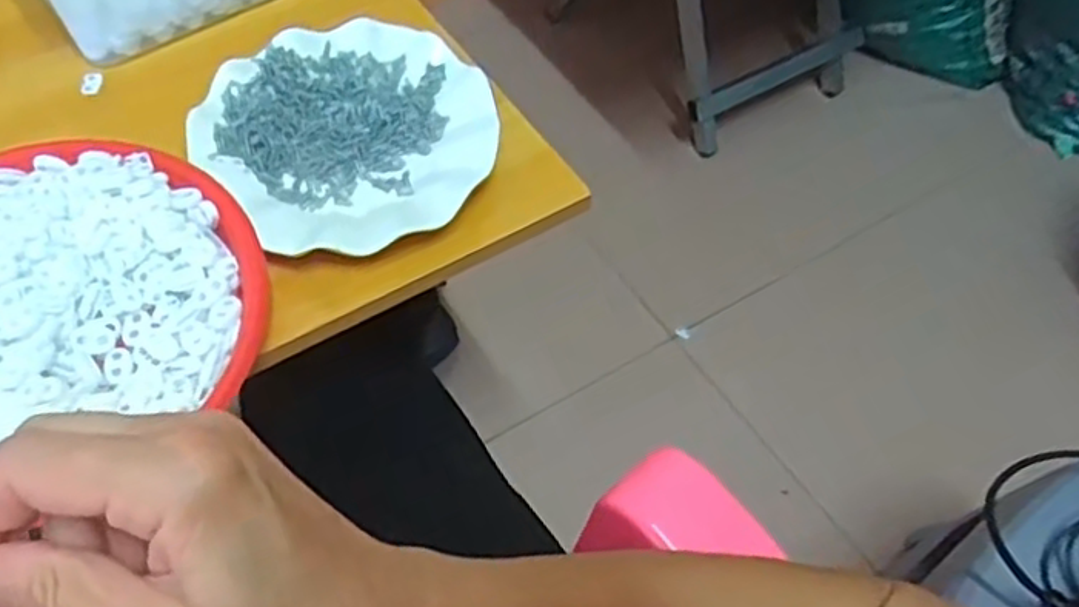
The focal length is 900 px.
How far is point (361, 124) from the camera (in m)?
0.535
